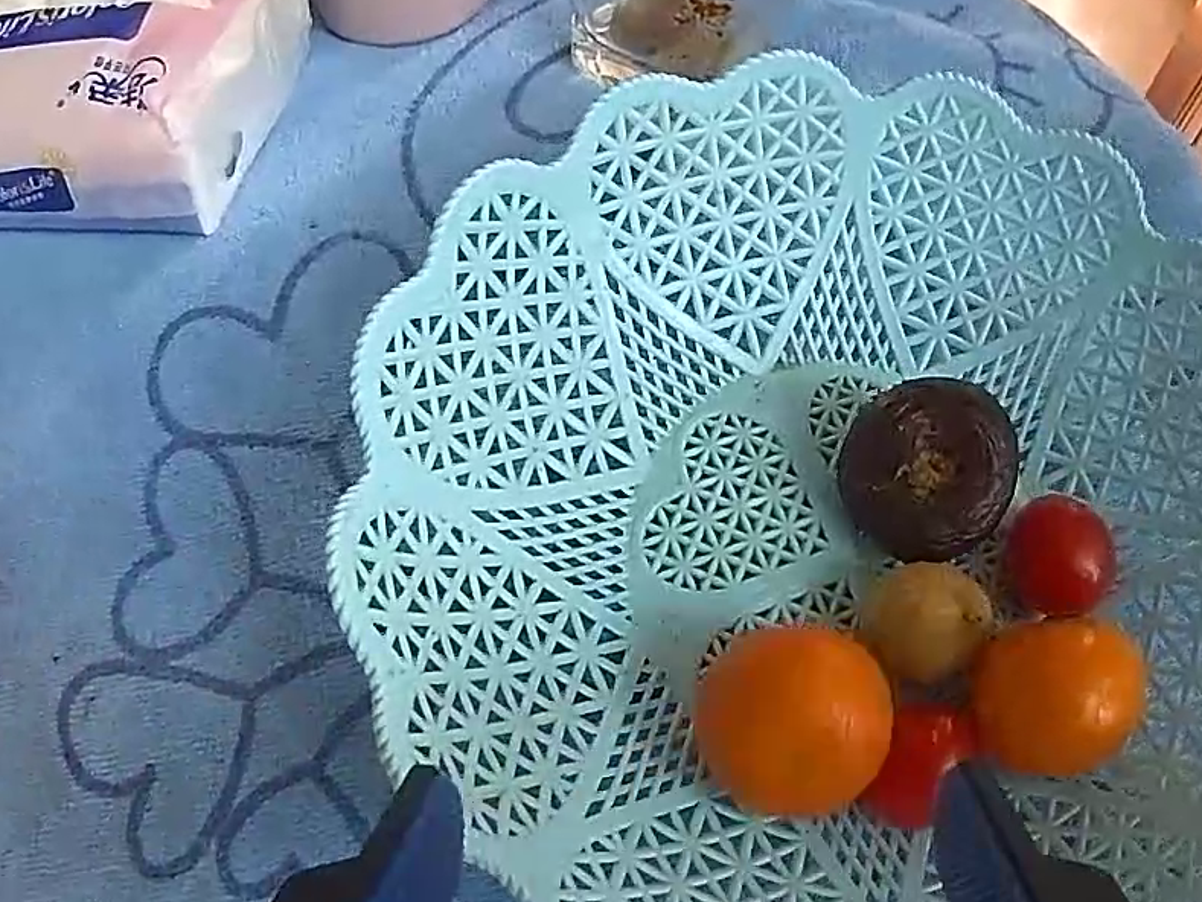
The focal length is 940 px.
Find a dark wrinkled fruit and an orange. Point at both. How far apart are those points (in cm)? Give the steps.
Dark wrinkled fruit: pixel (931, 450), depth: about 20.3 cm
Orange: pixel (796, 704), depth: about 17.3 cm
Difference across the image: about 6.1 cm
Depth difference = 20.3 - 17.3 = 3.0 cm
Total distance = sqrt(difference across the image^2 + depth difference^2) = sqrt(6.1^2 + 3.0^2) = 6.8 cm
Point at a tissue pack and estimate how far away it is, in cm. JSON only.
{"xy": [110, 86], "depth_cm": 19.6}
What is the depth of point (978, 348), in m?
0.237
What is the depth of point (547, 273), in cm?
20.5
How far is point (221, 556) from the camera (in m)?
0.200
